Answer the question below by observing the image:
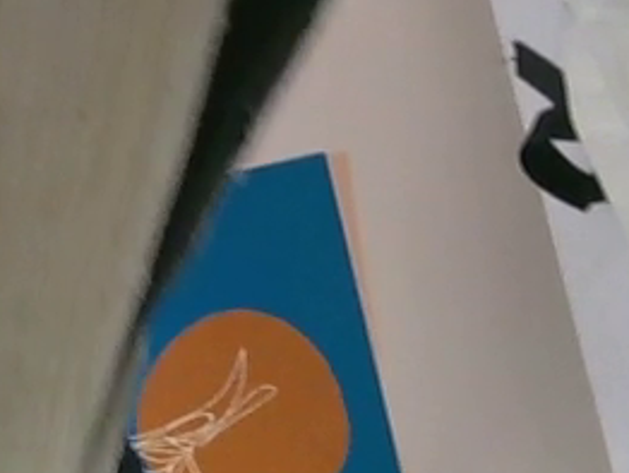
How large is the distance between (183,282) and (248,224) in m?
0.067

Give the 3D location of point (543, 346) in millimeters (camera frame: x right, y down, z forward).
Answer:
(170, 84, 727)

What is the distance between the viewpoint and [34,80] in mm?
70

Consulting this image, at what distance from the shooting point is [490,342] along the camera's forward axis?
72.6cm

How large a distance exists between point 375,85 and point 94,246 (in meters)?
0.693

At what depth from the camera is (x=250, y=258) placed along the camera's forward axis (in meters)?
0.730

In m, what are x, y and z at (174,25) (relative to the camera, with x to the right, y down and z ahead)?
(-0.011, -0.016, 0.071)

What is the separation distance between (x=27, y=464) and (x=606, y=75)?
40.8cm

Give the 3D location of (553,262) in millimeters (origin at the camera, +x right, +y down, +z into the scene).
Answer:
(179, 21, 737)

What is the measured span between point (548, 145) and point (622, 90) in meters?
0.120

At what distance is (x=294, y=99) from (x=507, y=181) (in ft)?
0.577

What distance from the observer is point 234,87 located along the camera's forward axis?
0.256 ft

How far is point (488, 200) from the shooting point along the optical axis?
2.439 feet

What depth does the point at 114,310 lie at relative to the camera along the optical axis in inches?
3.15

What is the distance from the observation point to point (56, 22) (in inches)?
2.69

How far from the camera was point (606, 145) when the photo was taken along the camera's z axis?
46.6cm

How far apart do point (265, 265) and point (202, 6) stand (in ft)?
2.164

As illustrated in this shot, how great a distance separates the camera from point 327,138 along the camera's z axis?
0.748m
